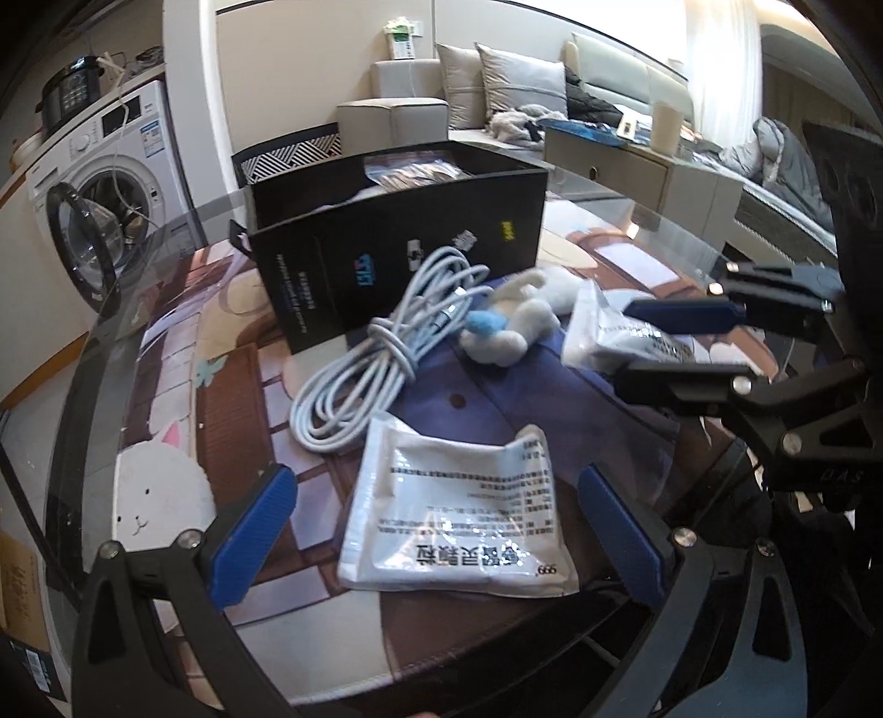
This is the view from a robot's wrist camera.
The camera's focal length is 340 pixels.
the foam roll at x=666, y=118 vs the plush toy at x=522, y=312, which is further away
foam roll
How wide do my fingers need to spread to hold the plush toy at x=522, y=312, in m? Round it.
0.03
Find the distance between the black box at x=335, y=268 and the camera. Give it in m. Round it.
0.16
